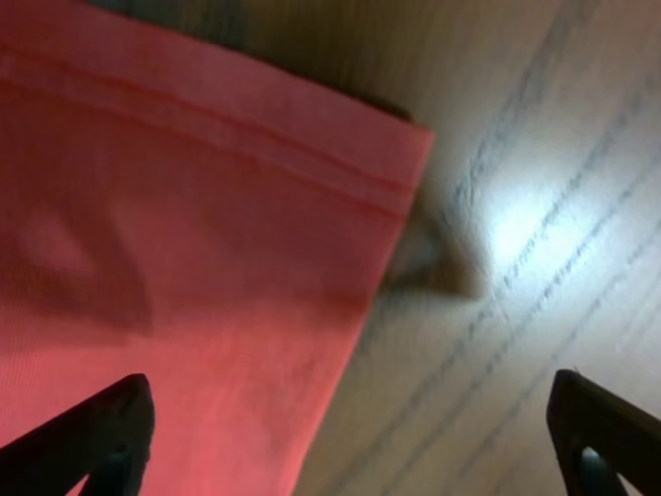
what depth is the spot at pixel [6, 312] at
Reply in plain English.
Looking through the camera, the spot at pixel [6, 312] is about 11.2 centimeters away.
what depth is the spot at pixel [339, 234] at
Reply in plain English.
Looking through the camera, the spot at pixel [339, 234] is about 10.5 centimeters away.
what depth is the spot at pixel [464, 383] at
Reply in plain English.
Looking through the camera, the spot at pixel [464, 383] is about 12.5 centimeters away.
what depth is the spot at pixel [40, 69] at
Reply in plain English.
Looking through the camera, the spot at pixel [40, 69] is about 8.8 centimeters away.
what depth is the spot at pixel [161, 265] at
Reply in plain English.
Looking through the camera, the spot at pixel [161, 265] is about 10.7 centimeters away.
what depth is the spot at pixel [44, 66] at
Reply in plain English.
Looking through the camera, the spot at pixel [44, 66] is about 8.8 centimeters away.
